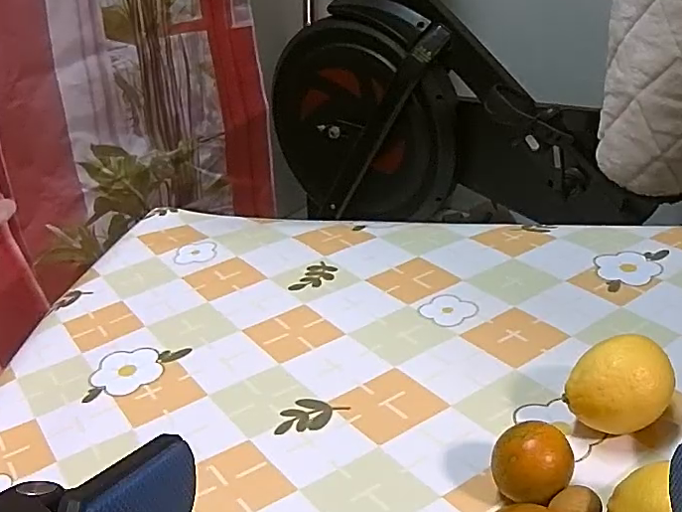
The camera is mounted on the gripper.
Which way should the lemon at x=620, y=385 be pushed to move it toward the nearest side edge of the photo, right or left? Right
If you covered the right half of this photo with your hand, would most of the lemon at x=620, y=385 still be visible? No
